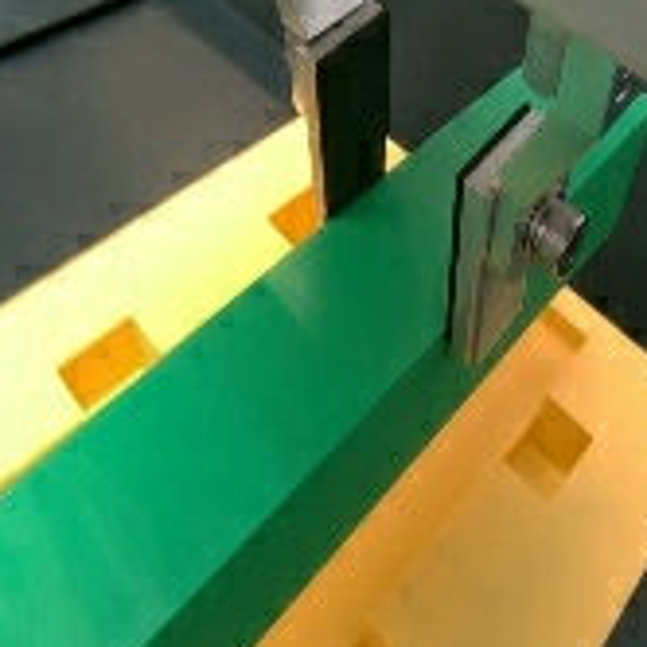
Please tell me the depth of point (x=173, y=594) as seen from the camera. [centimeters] 10.2
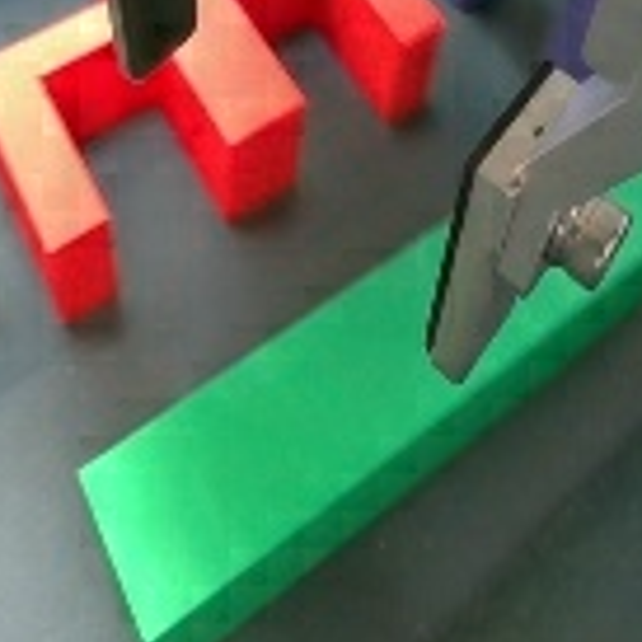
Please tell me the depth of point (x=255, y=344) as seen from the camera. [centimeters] 24.0
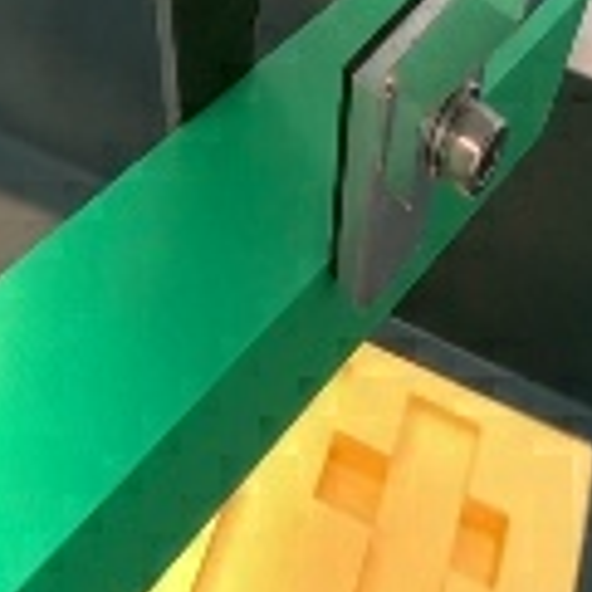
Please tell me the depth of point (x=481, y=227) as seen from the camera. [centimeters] 44.9
